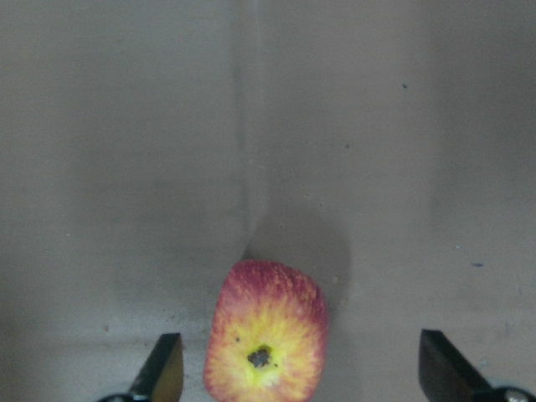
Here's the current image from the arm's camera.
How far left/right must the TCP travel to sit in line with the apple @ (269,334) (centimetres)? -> Left by 1.2 centimeters
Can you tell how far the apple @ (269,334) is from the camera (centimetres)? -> Around 16.4 centimeters
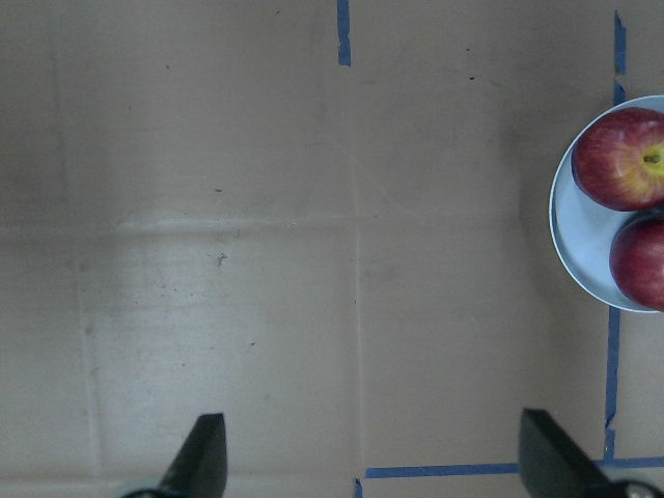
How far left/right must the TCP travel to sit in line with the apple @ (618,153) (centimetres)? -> Right by 19.7 centimeters
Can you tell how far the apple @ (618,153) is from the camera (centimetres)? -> Around 35.3 centimeters
